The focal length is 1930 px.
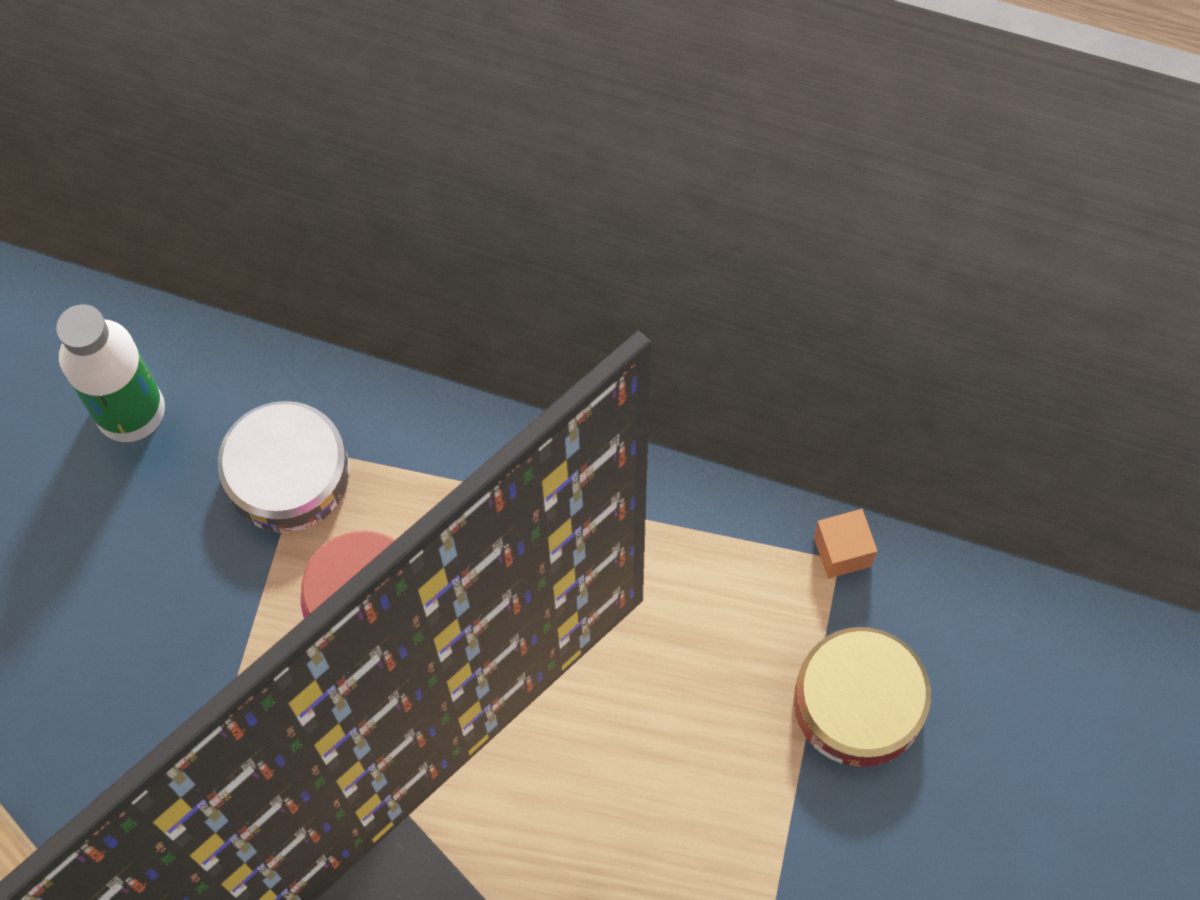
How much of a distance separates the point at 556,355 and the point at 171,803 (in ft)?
3.627

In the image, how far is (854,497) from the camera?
194.1 cm

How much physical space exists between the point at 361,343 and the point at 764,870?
3.112ft

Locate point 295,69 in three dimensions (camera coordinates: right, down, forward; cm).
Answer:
(-24.3, -30.3, 153.6)

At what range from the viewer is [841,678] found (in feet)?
4.017

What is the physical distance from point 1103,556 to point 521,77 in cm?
79.4

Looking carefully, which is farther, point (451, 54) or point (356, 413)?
point (451, 54)

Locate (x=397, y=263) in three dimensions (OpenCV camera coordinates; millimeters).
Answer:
(-189, -174, 1802)

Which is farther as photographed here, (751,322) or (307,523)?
(751,322)

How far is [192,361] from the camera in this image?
1.354 m

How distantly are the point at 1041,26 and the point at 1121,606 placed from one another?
38.2 cm

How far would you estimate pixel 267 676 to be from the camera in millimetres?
777

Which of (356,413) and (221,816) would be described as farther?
(356,413)

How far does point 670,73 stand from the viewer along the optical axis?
1363 mm

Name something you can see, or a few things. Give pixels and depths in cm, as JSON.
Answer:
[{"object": "bottle", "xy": [108, 374], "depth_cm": 124.3}, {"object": "cube", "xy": [845, 543], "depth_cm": 126.4}]

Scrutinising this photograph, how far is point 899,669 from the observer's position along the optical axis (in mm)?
1226

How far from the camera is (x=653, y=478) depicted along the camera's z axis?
1.317 m

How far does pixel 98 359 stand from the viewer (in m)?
1.233
